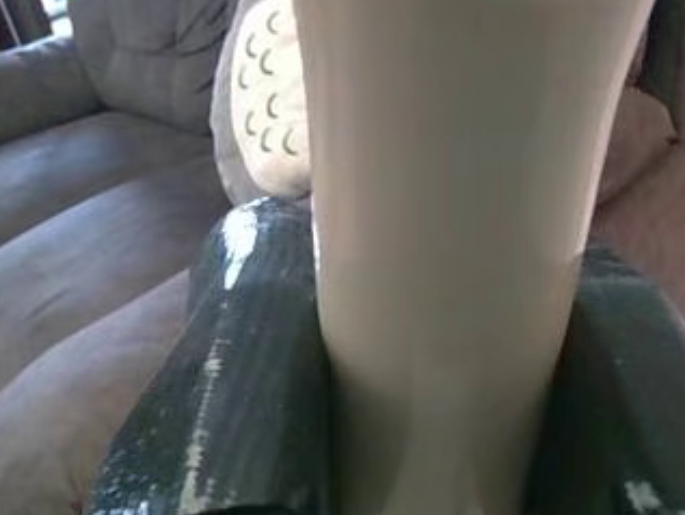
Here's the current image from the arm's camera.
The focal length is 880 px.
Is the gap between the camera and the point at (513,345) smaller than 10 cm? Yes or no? Yes
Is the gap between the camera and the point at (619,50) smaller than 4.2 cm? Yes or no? No
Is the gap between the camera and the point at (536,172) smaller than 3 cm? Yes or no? No
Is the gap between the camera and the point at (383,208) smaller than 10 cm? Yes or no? Yes
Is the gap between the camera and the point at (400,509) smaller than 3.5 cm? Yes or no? No
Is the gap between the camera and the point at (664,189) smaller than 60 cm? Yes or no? No
